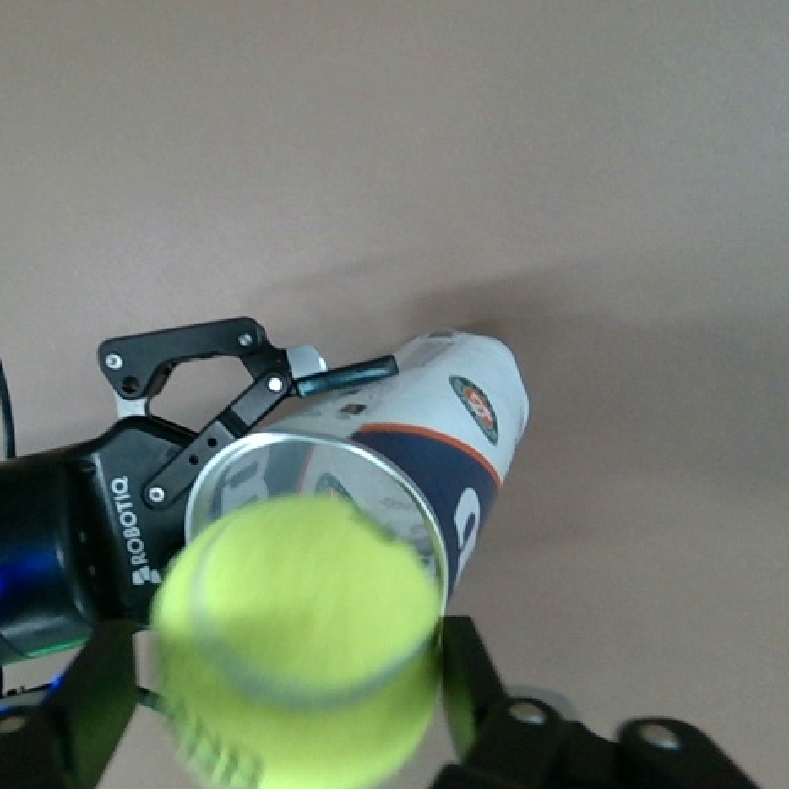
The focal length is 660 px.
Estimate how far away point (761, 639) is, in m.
0.333
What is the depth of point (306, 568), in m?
0.142
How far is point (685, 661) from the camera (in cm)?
35.1
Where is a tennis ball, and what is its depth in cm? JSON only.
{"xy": [294, 622], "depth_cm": 13.7}
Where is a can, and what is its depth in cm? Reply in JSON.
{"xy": [418, 445], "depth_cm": 18.2}
